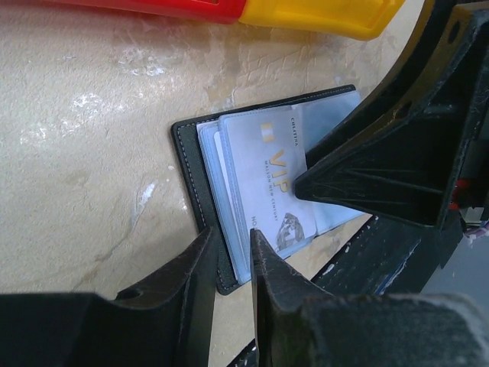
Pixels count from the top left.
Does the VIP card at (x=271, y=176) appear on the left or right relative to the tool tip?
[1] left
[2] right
[2]
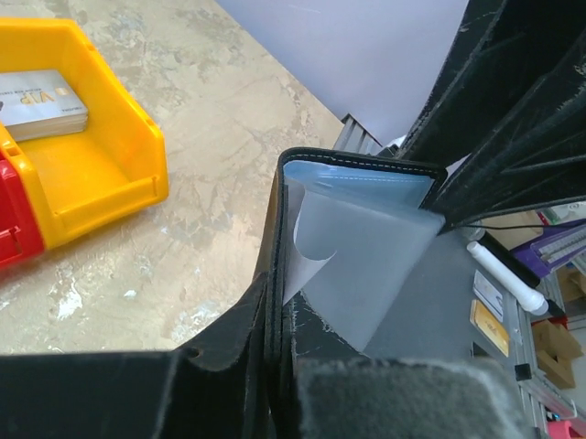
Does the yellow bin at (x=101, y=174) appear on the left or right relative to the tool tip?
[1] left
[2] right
[1]
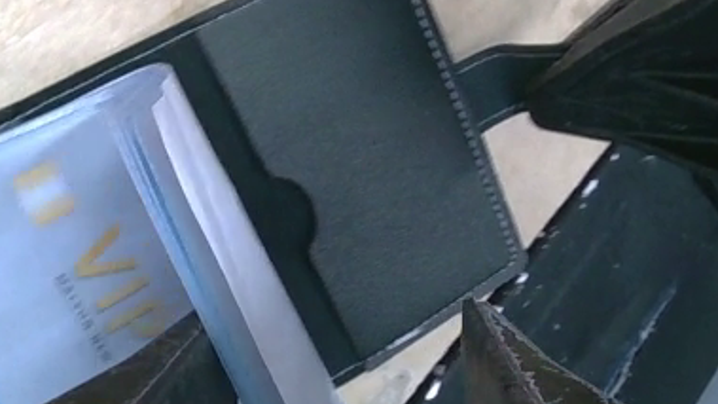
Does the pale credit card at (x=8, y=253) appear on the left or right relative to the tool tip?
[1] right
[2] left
[2]
